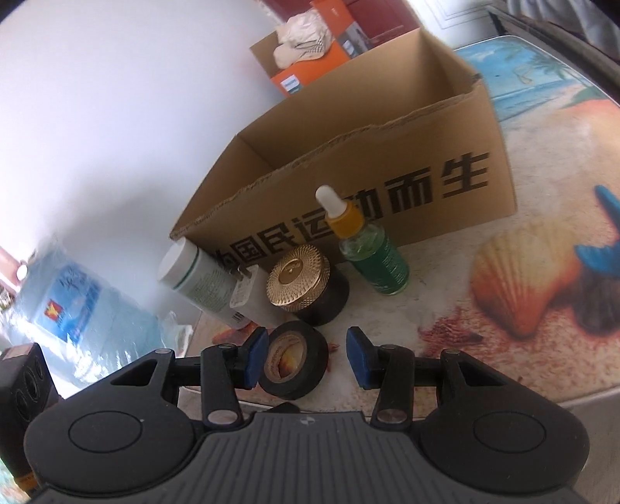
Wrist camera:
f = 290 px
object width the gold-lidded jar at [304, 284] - 6.6 cm
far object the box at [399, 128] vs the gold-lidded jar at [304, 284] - The gold-lidded jar
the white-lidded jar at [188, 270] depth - 25.0 cm
